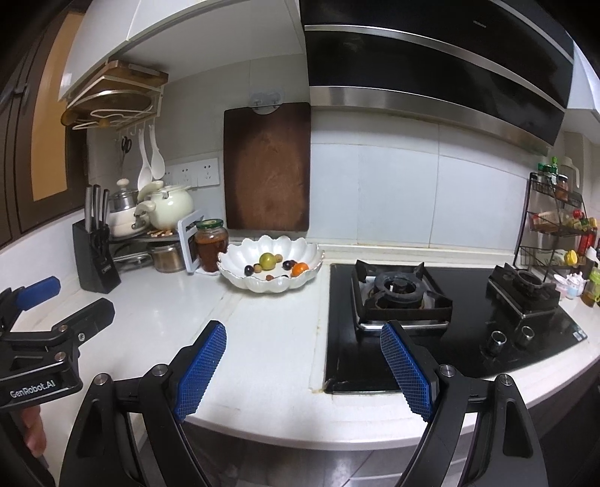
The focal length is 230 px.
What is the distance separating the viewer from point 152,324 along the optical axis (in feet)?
1.380

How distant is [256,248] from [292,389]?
1.580 ft

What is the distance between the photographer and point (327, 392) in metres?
0.297

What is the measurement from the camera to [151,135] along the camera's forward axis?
54.2 centimetres

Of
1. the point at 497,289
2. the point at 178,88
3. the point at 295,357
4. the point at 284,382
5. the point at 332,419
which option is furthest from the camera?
the point at 178,88

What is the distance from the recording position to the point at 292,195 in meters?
0.661

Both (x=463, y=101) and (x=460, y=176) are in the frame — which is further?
(x=460, y=176)

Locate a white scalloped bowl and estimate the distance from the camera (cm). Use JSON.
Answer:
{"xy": [240, 281], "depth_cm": 50.6}

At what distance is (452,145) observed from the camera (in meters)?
0.553

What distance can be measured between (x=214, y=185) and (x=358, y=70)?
22.07 inches

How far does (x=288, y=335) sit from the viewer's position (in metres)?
0.418

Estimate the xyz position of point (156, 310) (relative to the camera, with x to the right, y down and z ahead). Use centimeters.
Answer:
(-35.5, 12.9, 46.9)

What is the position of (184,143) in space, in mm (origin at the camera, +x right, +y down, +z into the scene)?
(-408, -393, 652)

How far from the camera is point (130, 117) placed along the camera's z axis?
489 mm

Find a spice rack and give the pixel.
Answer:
[559,224]

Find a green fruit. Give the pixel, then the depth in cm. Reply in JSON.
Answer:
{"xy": [267, 260], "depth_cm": 63.1}

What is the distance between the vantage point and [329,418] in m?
0.256

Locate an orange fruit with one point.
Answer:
(300, 268)

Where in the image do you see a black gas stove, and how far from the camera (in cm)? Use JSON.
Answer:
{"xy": [431, 299], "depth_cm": 42.9}

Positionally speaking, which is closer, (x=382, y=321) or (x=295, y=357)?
(x=295, y=357)

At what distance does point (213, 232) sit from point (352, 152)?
46.1 cm

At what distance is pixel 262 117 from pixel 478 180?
72.1 centimetres
